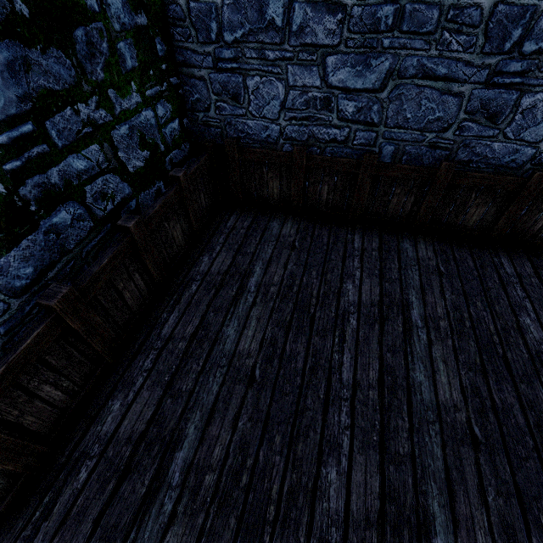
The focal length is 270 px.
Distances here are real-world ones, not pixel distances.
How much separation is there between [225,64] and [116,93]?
1385mm

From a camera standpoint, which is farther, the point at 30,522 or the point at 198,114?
the point at 198,114

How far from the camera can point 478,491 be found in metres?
2.09

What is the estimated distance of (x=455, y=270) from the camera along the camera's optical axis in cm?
366

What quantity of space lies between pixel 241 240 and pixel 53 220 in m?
2.29

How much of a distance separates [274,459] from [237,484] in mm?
332

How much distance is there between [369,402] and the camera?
2533 mm

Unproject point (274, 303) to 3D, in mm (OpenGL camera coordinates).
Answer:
(36, -390, -3328)

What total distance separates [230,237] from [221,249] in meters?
0.28

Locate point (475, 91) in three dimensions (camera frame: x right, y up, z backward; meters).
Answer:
(2.15, 1.90, -2.86)

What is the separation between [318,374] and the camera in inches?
107

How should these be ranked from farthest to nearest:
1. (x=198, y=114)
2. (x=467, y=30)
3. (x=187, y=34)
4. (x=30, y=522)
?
(x=198, y=114)
(x=187, y=34)
(x=467, y=30)
(x=30, y=522)

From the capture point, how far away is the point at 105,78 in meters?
2.48

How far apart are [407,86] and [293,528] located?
4227 mm

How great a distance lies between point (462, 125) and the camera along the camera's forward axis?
3.10 metres

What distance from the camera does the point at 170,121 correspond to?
3.50 meters

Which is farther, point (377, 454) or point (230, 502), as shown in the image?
point (377, 454)

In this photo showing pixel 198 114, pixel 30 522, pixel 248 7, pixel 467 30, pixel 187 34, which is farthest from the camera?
pixel 198 114

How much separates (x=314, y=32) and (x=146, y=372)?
3.93m

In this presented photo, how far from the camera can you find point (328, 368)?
2.76 m

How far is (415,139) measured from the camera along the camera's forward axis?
10.9 ft

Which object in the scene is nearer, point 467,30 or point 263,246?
point 467,30

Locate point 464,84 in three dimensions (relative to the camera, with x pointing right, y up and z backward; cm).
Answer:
(202, 196, -285)
